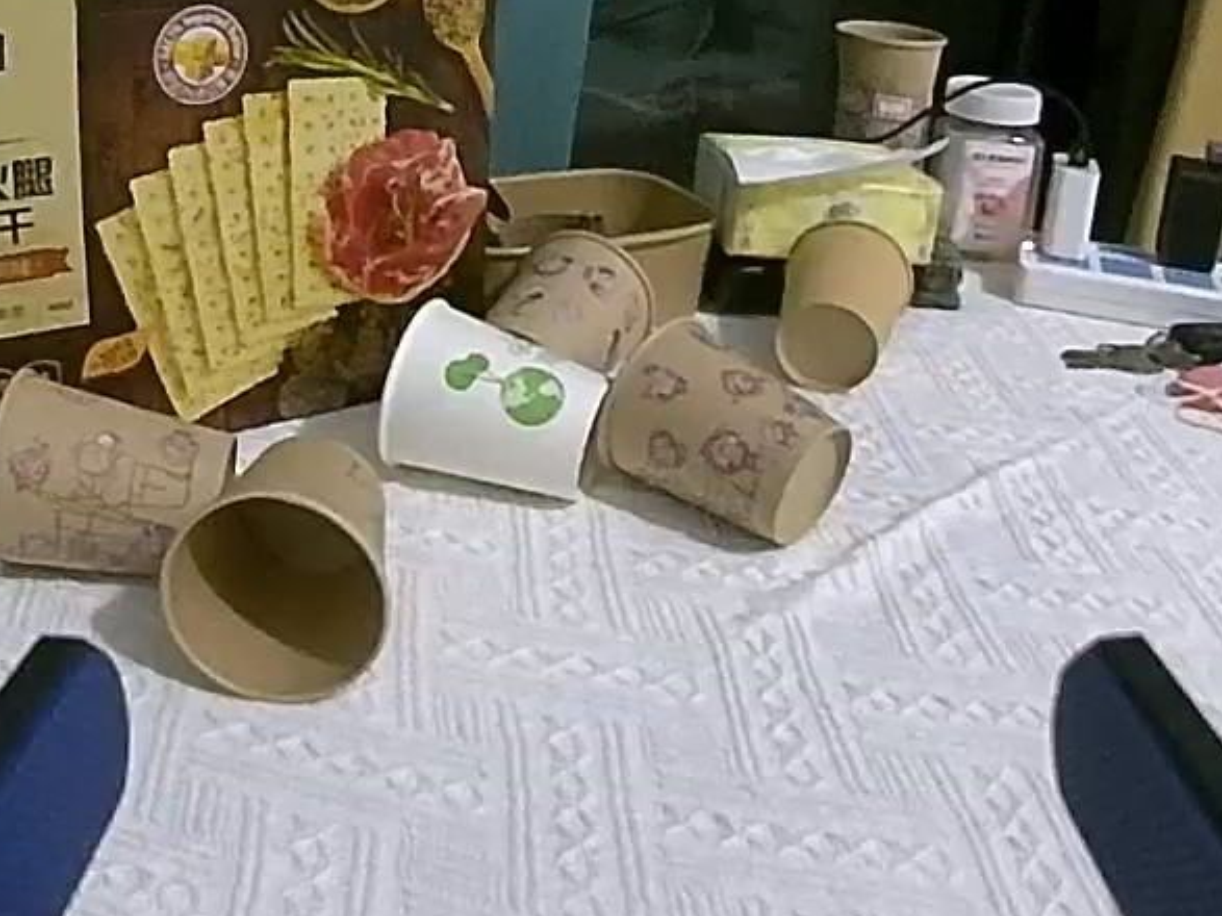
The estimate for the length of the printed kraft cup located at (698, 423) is 98 mm.
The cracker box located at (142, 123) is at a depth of 489 mm.
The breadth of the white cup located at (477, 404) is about 85 mm.
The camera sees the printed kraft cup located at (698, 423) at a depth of 497 mm.
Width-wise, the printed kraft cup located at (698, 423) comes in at 60 mm.
